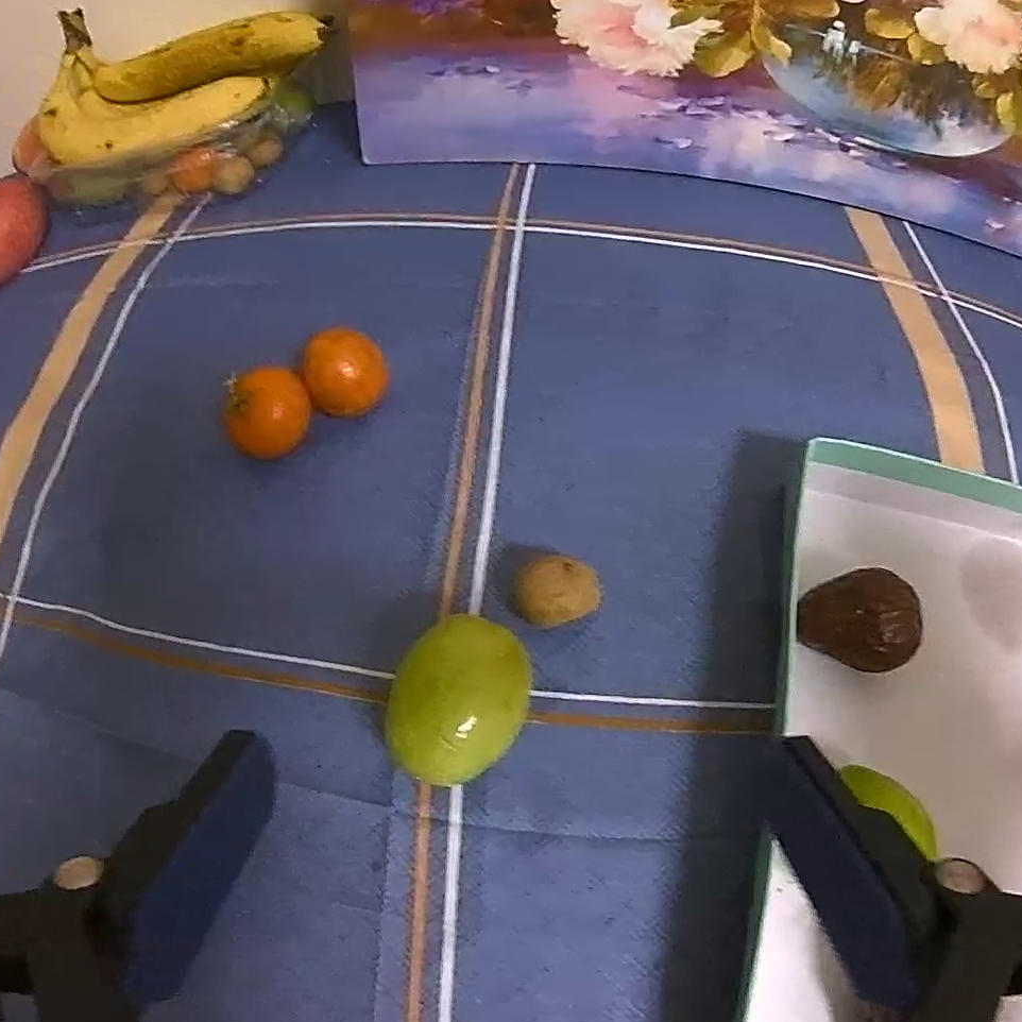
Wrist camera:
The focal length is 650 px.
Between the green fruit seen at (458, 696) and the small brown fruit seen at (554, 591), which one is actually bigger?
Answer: the green fruit
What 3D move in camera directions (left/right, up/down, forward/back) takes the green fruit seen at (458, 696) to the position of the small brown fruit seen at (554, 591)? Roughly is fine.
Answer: 3 centimetres right / 3 centimetres up / 3 centimetres forward
